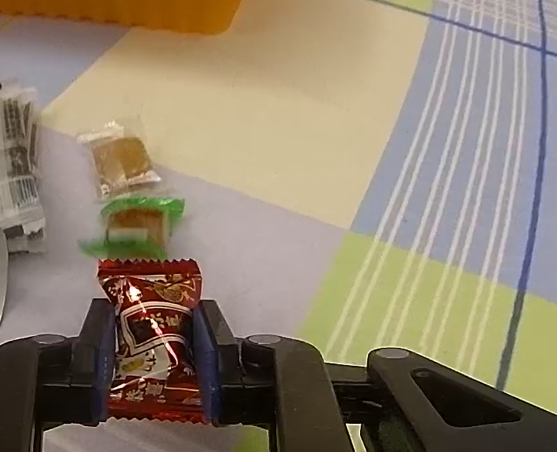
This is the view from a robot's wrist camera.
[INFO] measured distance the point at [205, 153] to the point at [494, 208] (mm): 124
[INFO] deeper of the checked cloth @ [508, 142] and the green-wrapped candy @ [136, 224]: checked cloth
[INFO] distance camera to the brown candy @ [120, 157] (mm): 221
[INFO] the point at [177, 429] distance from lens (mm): 170
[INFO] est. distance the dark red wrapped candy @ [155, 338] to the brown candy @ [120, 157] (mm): 107
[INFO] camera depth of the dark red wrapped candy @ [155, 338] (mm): 134
